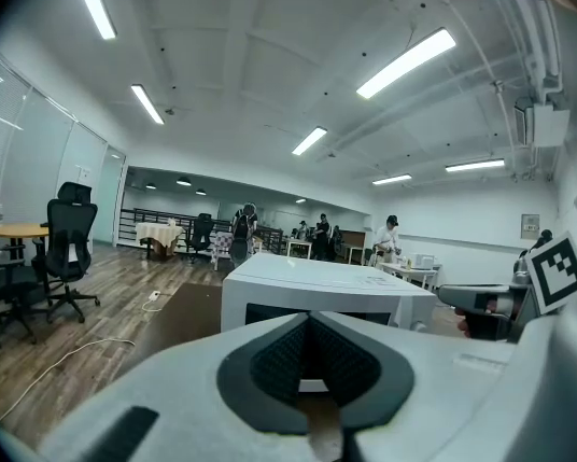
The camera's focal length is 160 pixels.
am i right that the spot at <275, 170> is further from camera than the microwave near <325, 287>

Yes.

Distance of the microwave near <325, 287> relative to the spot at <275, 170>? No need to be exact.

Roughly 4.9 m.

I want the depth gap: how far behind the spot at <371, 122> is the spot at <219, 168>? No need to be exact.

Roughly 1.5 m.

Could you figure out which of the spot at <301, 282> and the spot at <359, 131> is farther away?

The spot at <359, 131>.

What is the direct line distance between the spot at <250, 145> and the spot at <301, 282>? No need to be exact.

Roughly 4.9 m.

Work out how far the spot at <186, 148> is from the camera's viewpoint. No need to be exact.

Roughly 3.8 m.

